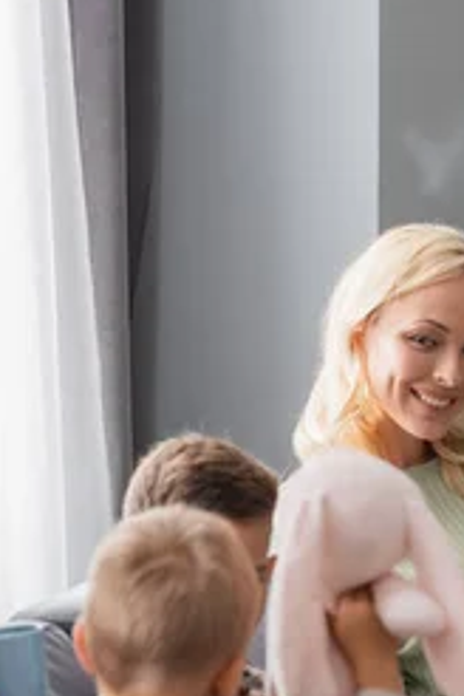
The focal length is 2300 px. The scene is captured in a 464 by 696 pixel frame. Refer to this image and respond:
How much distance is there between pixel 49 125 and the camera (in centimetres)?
332

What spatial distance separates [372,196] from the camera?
3801mm

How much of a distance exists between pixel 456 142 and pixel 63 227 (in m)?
0.85

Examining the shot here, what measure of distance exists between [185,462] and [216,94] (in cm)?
174

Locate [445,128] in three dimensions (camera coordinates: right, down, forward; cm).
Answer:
(36, -37, 387)

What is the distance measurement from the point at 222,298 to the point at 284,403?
0.21 metres

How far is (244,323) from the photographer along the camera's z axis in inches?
155

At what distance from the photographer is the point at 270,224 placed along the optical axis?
12.8 ft

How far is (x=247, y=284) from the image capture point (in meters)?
3.93

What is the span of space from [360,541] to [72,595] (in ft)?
3.17

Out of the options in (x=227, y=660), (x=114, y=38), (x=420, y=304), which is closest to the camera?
(x=227, y=660)

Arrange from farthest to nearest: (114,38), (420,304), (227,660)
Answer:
(114,38) > (420,304) > (227,660)

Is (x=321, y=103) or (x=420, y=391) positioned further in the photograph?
(x=321, y=103)

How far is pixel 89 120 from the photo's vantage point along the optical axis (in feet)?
11.6

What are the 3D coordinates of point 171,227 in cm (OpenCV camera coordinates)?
(-10, -20, 393)

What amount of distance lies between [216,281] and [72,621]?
1.29 meters

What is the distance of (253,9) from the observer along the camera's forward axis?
3.91 meters

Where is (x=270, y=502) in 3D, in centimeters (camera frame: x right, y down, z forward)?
(4, 15, 230)

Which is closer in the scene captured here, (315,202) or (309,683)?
(309,683)

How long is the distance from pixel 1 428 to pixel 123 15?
2.56 ft

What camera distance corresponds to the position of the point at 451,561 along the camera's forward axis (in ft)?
6.32

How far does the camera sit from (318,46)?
3.87m

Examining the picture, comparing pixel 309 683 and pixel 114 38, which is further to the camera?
pixel 114 38
